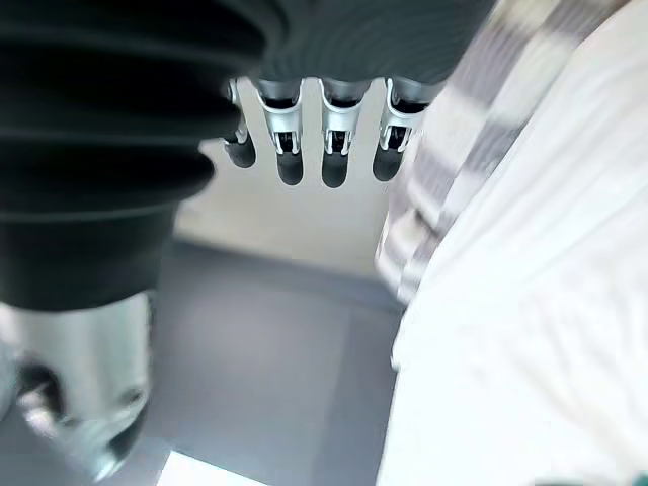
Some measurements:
Work out how far the spot at pixel (277, 399) is from the spot at pixel (84, 134).
Options: 4.5 ft | 6.3 ft
Answer:
4.5 ft
The spot at pixel (84, 134) and the spot at pixel (328, 371): which of them is farther from the lens?
Options: the spot at pixel (84, 134) | the spot at pixel (328, 371)
Answer:
the spot at pixel (328, 371)
Depth reading at the spot at pixel (105, 334)?
Answer:
0.2 ft
The spot at pixel (277, 399) vs the spot at pixel (465, 17), which is nearer the lens?
Options: the spot at pixel (465, 17) | the spot at pixel (277, 399)
Answer:
the spot at pixel (465, 17)
How far is it from the spot at pixel (328, 371) over to the spot at pixel (105, 334)?
Options: 8.8 ft | 4.4 ft
Answer:
4.4 ft
Report the depth value at the spot at pixel (233, 397).
Options: 8.4 ft | 4.2 ft
Answer:
4.2 ft
camera to the spot at pixel (314, 356) distance pls
Options: 10.9 ft | 4.5 ft | 7.0 ft | 17.0 ft
Answer:
4.5 ft
